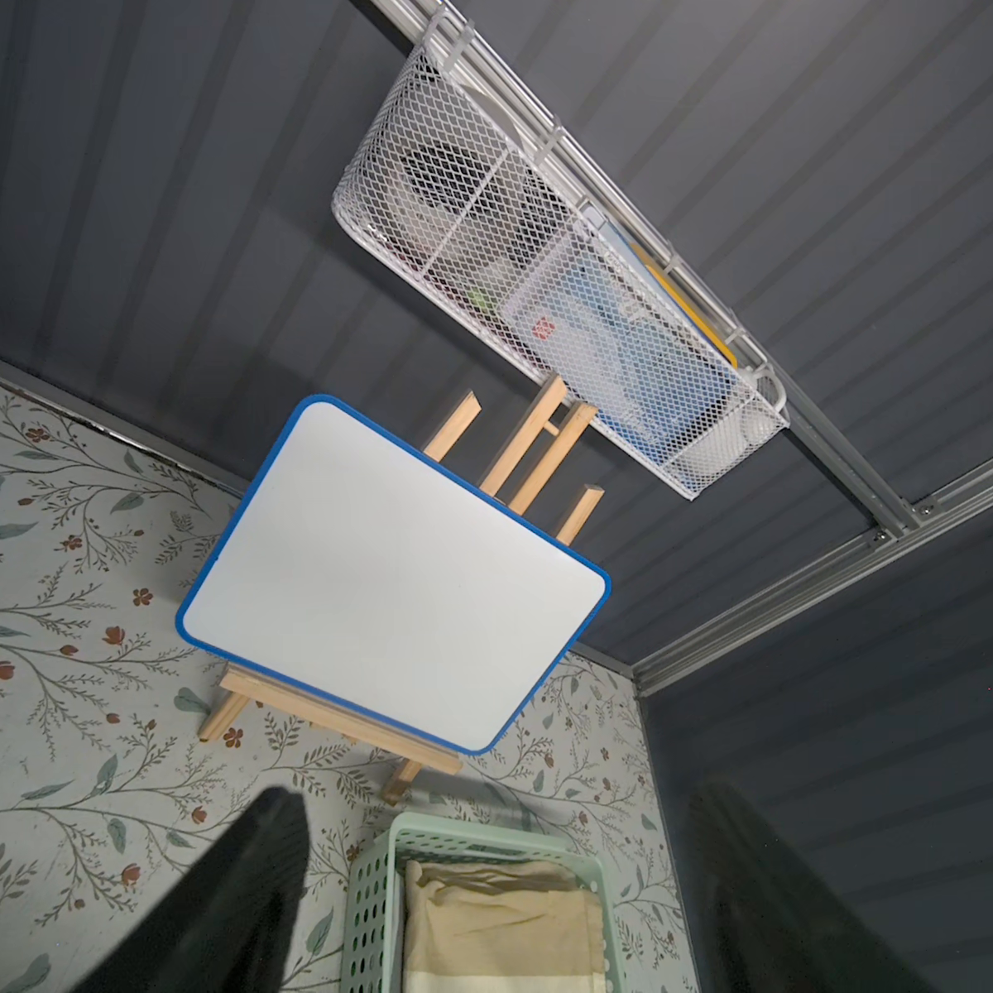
| the basket at (450, 204) depth estimate | 36.6 cm |
| the whiteboard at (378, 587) distance from fingertips | 35.9 cm |
| vertical aim offset for the basket at (450, 204), gripper frame | up 8.3 cm |
| the basket at (450, 204) left/right from fingers | left 2.6 cm |
